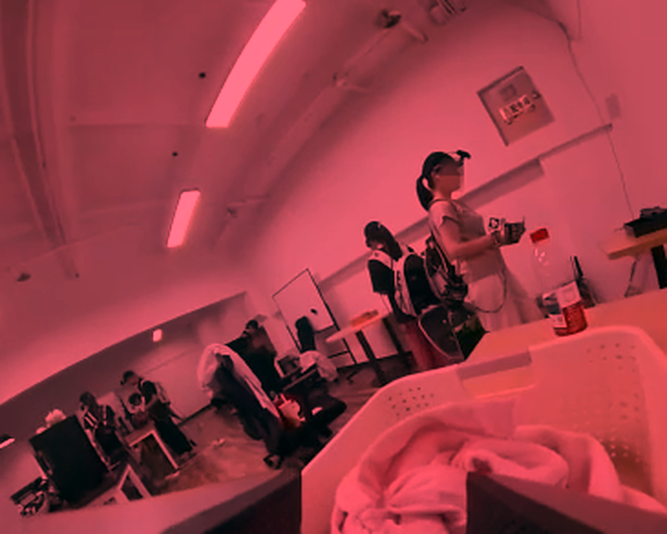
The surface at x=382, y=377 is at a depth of 2.98 m.
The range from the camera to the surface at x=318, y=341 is 4.36 m.
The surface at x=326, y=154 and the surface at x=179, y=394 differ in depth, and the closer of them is the surface at x=326, y=154.
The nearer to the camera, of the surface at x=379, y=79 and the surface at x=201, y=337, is the surface at x=379, y=79.
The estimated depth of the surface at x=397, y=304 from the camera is 2.07 m.
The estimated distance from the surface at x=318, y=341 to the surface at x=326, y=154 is 2.72 m.
